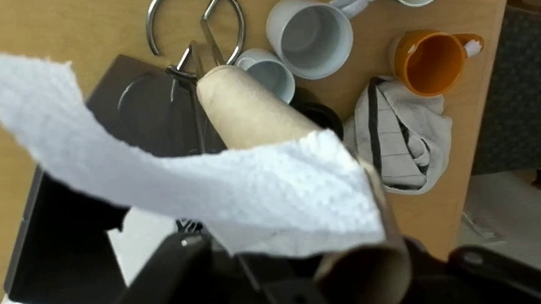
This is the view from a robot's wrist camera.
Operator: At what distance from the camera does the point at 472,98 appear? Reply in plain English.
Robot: The point at 472,98 is at a depth of 771 millimeters.
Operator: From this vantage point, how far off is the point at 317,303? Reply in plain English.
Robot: The point at 317,303 sits 96 millimeters from the camera.
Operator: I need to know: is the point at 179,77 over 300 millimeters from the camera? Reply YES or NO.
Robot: YES
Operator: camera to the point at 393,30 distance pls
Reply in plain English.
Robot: The camera sees the point at 393,30 at a depth of 694 millimeters.
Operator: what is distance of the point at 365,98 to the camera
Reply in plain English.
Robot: The distance from the camera to the point at 365,98 is 700 millimeters.
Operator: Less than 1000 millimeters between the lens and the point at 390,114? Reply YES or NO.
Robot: YES
